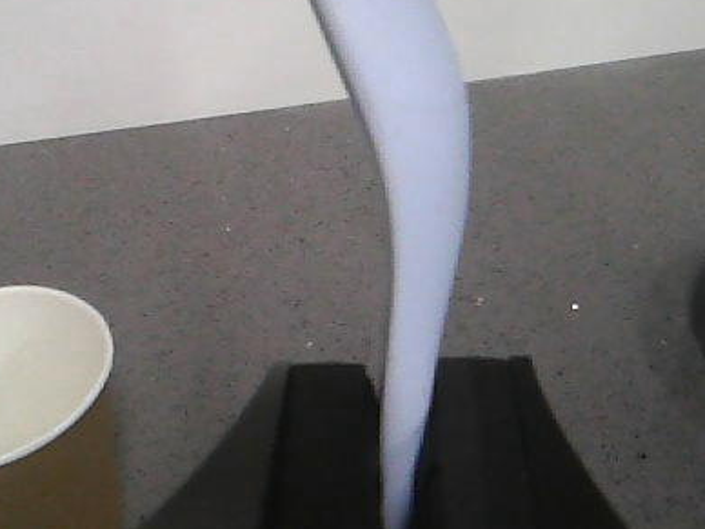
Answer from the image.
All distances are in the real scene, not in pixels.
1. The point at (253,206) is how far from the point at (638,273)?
The estimated distance from the point at (253,206) to the point at (638,273) is 261mm.
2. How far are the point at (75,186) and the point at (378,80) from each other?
Measured in 3D, the distance from the point at (75,186) to the point at (378,80) is 584mm.
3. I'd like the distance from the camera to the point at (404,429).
The point at (404,429) sits 104mm from the camera.
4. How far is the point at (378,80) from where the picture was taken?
As far as I can tell, the point at (378,80) is 99mm from the camera.
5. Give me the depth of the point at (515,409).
The depth of the point at (515,409) is 102mm.
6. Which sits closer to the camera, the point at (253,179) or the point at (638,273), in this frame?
Looking at the point at (253,179) and the point at (638,273), the camera sits closer to the point at (638,273).
